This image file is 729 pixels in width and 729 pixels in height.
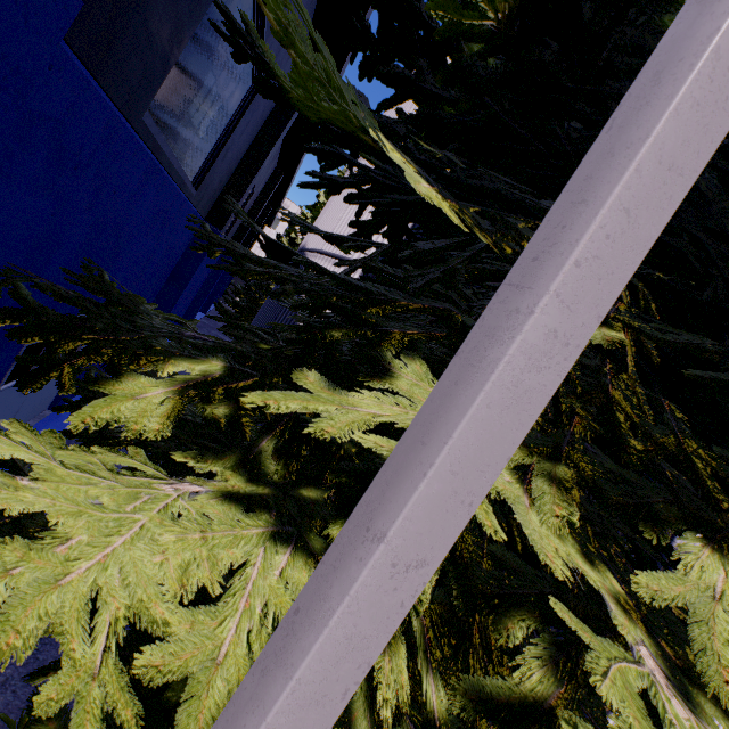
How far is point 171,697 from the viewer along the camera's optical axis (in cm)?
191

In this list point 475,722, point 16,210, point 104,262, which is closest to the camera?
point 475,722

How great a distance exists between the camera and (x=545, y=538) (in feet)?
5.33

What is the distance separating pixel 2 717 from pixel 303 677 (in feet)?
14.3

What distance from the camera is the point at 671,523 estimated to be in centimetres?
183

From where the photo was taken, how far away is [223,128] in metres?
7.29

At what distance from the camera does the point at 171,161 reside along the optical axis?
17.5ft

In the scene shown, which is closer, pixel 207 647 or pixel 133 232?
pixel 207 647

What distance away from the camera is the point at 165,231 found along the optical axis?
722 cm

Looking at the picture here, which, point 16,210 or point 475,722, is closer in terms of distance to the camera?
point 475,722

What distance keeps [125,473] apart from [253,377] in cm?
127

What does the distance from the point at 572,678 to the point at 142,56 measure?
5.33 meters

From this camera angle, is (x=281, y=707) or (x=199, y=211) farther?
(x=199, y=211)

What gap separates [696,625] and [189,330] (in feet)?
11.8

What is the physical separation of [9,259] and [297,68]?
315 centimetres

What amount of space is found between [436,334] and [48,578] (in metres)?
2.36

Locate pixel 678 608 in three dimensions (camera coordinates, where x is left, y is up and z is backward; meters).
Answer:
(-3.00, -2.33, -3.48)

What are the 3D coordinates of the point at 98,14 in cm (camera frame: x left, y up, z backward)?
(186, 245, -255)

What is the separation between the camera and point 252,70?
6820 millimetres

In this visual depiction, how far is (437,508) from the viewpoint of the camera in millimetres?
827

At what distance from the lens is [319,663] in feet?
2.71

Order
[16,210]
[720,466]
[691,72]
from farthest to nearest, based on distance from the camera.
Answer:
1. [16,210]
2. [720,466]
3. [691,72]

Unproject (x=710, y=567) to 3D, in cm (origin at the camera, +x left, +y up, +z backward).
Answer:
(-155, -91, -163)
